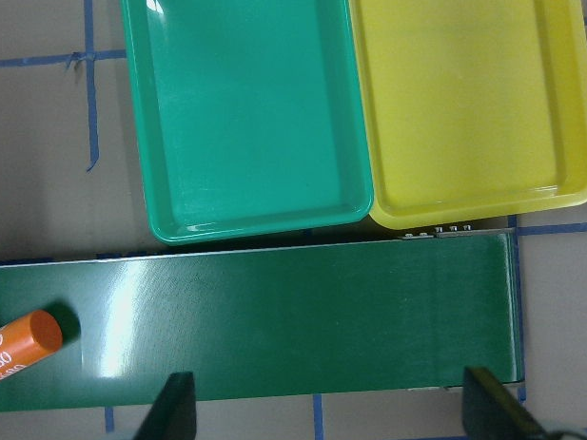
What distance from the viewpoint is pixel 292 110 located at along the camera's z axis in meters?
0.509

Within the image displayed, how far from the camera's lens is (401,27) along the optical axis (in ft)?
1.675

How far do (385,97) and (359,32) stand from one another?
0.080 m

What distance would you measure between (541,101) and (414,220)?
0.681ft

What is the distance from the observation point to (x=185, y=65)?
0.513 m

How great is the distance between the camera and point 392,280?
1.461ft

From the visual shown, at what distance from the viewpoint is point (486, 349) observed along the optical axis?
44.4 cm

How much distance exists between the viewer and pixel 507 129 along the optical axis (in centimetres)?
50.9

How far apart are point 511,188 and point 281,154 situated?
0.268 meters

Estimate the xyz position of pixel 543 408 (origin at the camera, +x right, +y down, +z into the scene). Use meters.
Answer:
(0.291, 0.219, 0.512)

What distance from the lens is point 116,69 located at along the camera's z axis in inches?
20.42

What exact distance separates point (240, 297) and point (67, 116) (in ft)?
0.988

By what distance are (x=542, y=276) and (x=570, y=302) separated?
4.5cm

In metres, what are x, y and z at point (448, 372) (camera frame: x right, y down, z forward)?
(0.156, 0.153, 0.444)

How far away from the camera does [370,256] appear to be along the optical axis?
445 millimetres

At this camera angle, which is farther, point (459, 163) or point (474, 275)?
point (459, 163)

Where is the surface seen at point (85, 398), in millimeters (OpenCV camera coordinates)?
(-212, 182, 449)

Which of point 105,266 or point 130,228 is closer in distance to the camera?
point 105,266

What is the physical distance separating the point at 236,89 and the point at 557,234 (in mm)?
407

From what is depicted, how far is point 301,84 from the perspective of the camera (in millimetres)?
509
